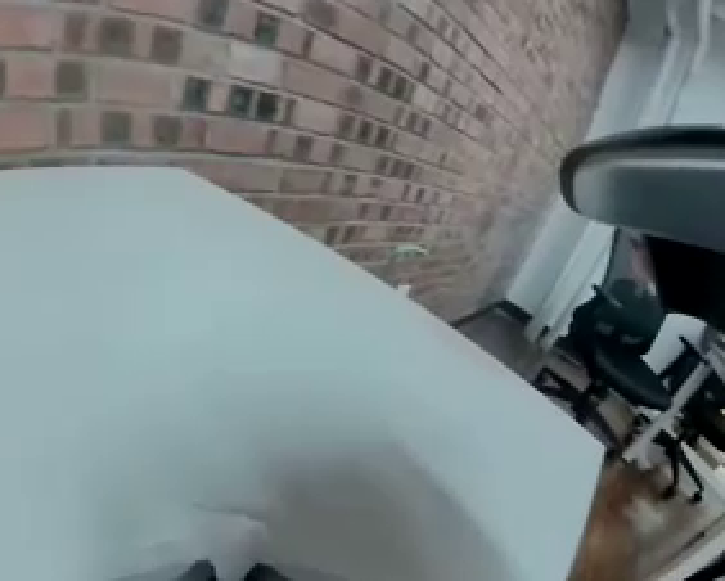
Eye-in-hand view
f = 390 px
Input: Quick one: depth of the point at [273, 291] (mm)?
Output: About 276 millimeters.
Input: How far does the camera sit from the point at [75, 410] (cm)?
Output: 12.0 centimeters.
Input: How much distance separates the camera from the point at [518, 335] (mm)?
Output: Approximately 2919 millimeters.
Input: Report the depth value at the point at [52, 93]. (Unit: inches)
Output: I'd say 14.0 inches.
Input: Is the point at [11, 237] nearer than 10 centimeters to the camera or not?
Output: no
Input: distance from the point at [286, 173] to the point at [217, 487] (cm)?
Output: About 69.5 centimeters, straight-line.
